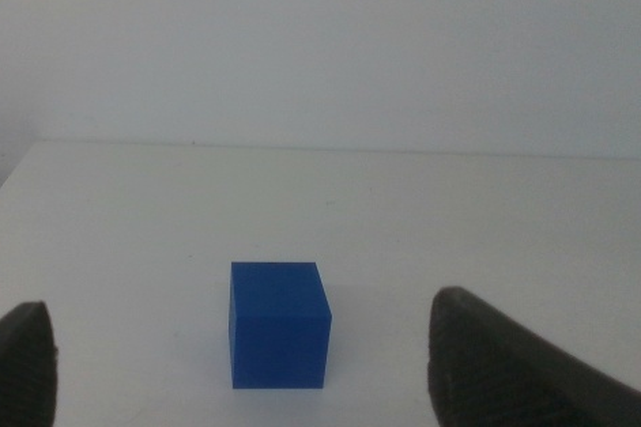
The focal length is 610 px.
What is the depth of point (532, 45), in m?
0.587
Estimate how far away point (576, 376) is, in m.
0.083
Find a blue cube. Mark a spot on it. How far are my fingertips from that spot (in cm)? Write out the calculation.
Where the fingertips would meet: at (253, 333), depth ≈ 11.9 cm
Blue cube: at (278, 322), depth ≈ 32.0 cm
Ahead = object depth - fingertip depth = 32.0 - 11.9 = 20.1 cm
Right of the fingertips ≈ 1.9 cm
Down from the fingertips ≈ 4.3 cm
Straight-line distance = √(ahead² + right² + down²) = √(20.1² + 1.9² + 4.3²) = 20.6 cm
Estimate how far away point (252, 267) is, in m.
0.361
